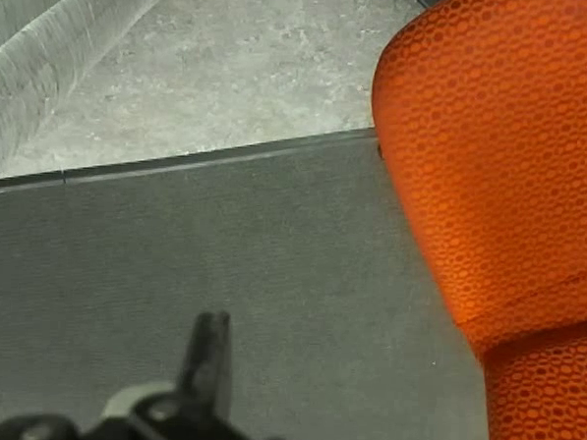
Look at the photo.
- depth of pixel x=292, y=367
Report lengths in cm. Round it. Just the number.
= 189
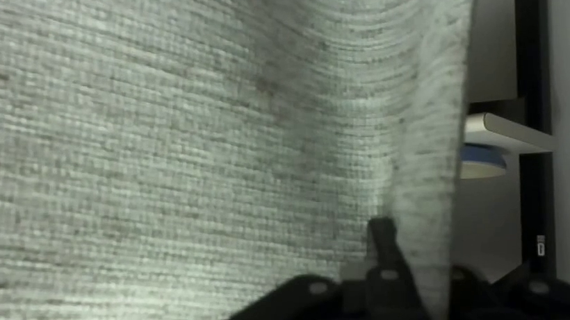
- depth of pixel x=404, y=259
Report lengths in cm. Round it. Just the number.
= 14
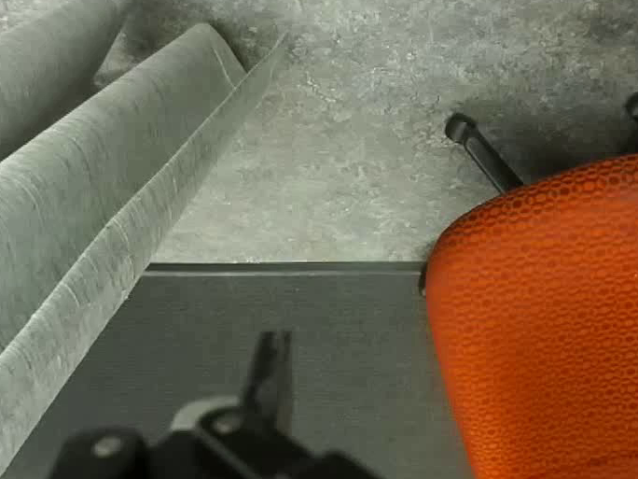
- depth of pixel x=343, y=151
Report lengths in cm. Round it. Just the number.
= 145
